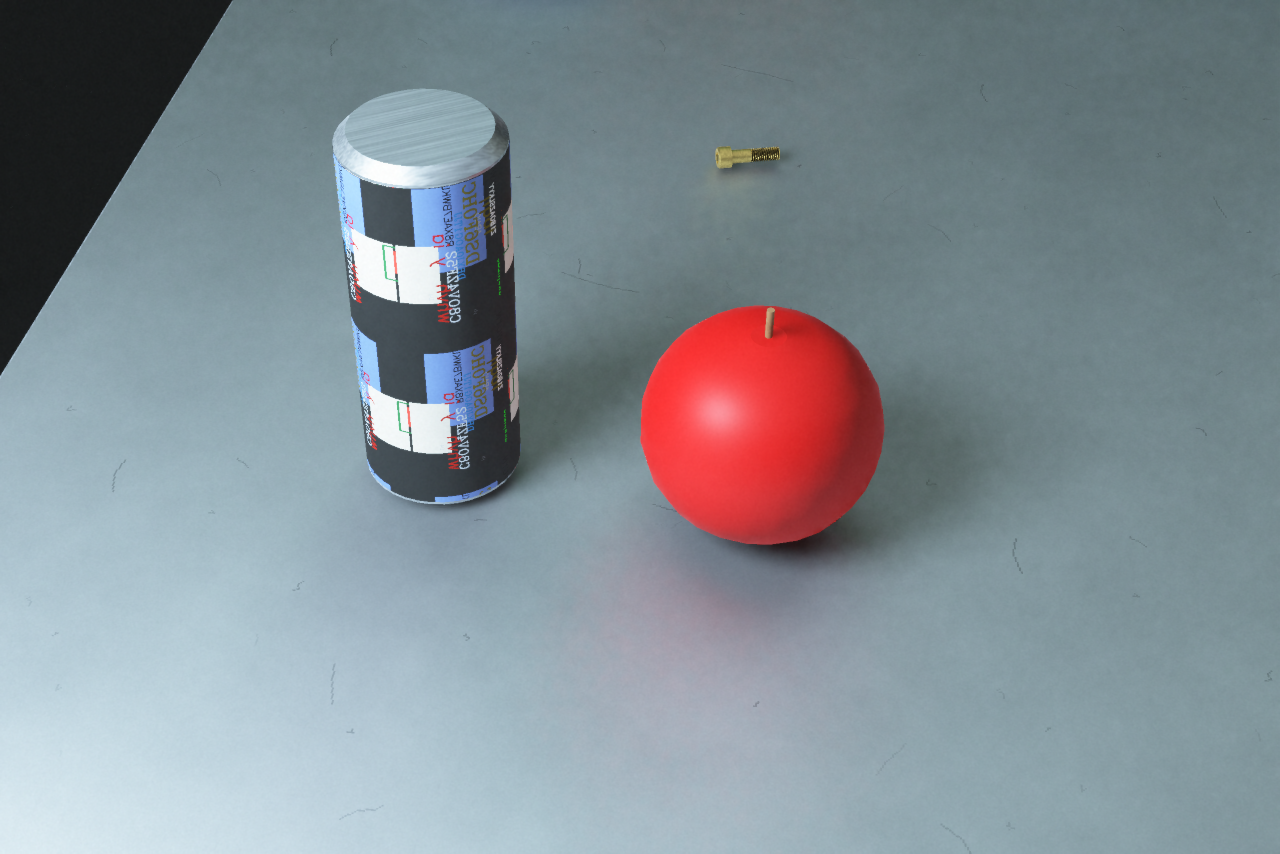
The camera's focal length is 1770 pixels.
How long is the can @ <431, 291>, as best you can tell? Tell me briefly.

I make the can @ <431, 291> about 13.8 centimetres.

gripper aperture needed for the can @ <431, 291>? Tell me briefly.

About 5.2 centimetres, judging by the image.

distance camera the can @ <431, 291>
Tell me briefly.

Approximately 53.8 centimetres.

